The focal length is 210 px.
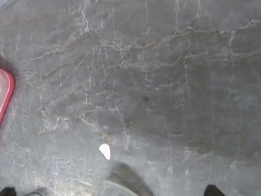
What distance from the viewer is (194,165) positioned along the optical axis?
0.548 ft

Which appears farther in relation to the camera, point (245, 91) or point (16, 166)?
point (16, 166)

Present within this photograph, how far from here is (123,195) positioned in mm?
163

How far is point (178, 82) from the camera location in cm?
16.8

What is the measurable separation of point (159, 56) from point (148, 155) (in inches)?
2.86

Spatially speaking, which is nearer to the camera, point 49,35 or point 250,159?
point 250,159

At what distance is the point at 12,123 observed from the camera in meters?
0.19

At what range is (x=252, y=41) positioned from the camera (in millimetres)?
161

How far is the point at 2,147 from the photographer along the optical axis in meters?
0.19

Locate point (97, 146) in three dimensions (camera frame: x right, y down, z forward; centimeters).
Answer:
(-2.8, 3.7, 17.9)

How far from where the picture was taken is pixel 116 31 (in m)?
0.17

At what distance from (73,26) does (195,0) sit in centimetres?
10.1

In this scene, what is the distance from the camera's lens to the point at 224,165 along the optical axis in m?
0.16

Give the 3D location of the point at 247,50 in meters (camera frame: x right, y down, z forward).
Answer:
(0.082, -0.032, 0.161)

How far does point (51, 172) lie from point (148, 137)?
3.59 inches

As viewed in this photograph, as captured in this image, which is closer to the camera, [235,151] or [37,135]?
[235,151]

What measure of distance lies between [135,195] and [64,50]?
0.12 m

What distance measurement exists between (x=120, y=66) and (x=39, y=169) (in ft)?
0.37

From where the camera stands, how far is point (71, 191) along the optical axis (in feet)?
0.60

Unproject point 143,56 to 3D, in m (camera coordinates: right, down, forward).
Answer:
(0.009, -0.032, 0.171)

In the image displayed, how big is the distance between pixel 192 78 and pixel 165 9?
55 millimetres
